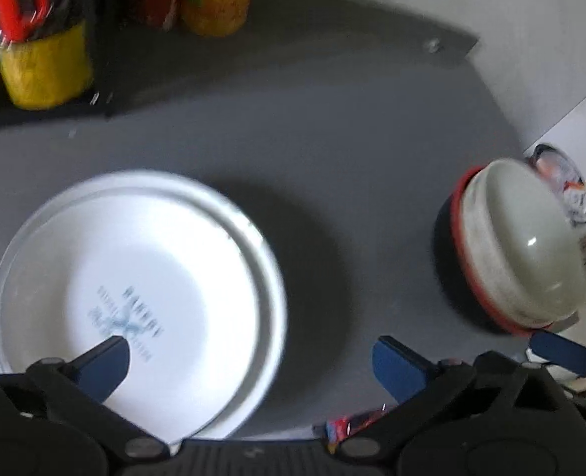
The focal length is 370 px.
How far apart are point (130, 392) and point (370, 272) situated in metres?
0.225

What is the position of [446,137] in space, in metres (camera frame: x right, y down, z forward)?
(0.203, -0.132, 0.447)

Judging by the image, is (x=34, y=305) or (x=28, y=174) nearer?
(x=34, y=305)

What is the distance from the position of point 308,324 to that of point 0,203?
0.965ft

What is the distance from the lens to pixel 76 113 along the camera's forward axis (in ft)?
0.981

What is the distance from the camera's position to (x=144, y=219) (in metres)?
0.253

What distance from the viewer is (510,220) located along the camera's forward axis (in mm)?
348

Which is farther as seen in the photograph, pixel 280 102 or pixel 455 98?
pixel 455 98

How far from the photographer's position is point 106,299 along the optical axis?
0.770 feet

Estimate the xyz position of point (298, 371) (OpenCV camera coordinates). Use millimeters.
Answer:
(6, 105, 280)

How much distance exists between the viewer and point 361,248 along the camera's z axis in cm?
34.0

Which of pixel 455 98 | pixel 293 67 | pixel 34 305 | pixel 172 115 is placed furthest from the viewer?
pixel 455 98

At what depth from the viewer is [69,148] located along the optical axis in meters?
0.295

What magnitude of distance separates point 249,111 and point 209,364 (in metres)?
0.254

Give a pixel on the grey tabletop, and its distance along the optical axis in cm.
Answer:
(357, 158), 38.2 cm

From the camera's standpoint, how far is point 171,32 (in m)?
0.389

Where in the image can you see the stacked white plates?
(158, 268)

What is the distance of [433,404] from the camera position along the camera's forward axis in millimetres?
76

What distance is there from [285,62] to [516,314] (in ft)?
1.201
